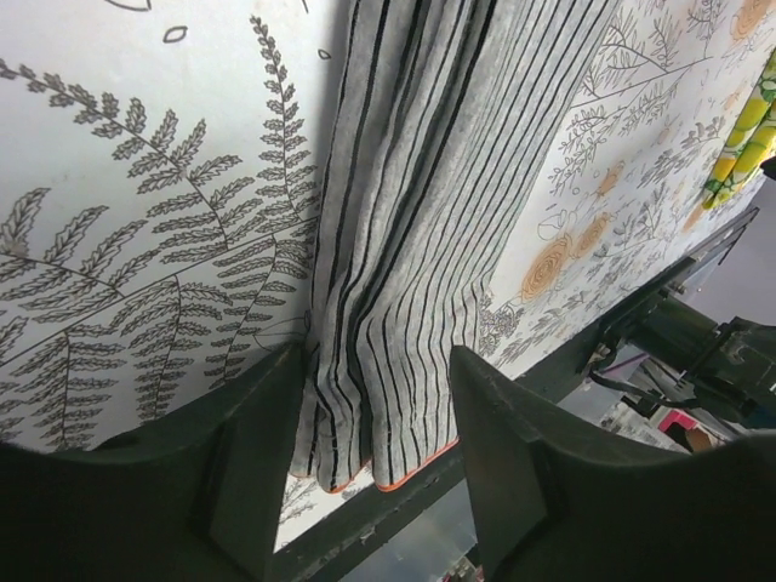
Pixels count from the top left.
What's the z-distance of the striped cloth at 458,87 from the camera? (Unit: m) Number only.
Answer: 0.113
How big is the sideways gap from the hand to the striped cloth at 458,87, and which way? (Unit: m) Number only. Positive means left.
Answer: -0.020
how far to the lemon-print cloth at 749,140 from the fingertips
(Unit: m) Number only.
Answer: 0.360
